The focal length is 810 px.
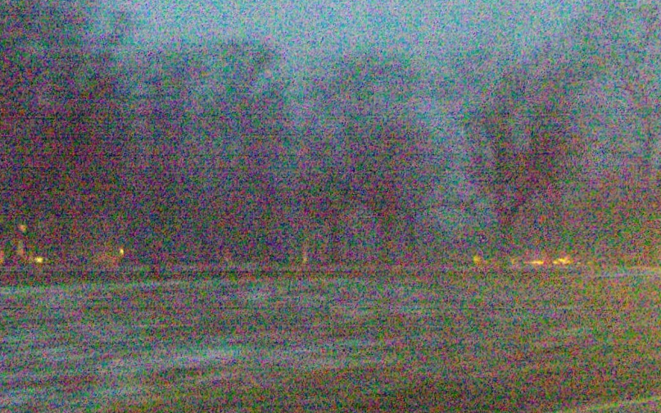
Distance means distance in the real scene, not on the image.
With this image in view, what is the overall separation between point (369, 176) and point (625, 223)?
24884mm

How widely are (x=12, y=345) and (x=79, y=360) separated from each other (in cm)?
102

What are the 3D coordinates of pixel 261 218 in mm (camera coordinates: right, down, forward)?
(-2882, 458, 32985)

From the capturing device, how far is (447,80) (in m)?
30.5

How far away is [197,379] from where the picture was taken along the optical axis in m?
7.25

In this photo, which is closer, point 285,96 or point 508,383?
point 508,383

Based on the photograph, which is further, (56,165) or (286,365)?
(56,165)

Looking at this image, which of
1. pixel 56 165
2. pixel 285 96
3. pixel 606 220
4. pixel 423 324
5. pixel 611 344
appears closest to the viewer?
pixel 611 344

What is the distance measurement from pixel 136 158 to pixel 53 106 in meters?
7.79

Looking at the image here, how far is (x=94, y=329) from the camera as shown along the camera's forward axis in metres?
10.6

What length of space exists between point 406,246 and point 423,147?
21583mm

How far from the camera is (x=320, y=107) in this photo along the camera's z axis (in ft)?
104

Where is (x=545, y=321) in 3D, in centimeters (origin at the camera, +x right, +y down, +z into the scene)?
(328, 174, 1317)

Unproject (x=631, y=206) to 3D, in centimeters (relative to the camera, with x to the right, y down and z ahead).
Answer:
(1795, 3, 5233)

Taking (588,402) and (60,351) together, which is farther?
(60,351)

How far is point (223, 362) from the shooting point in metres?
8.23

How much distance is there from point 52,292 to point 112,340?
6512mm

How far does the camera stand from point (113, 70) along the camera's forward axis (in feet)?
85.6

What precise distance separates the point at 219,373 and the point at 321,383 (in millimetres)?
968

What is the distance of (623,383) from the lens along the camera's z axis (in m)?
8.71

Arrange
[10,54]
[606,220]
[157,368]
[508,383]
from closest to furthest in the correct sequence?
[157,368]
[508,383]
[10,54]
[606,220]

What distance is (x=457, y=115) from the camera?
96.5 ft

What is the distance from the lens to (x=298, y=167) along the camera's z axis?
32454 mm
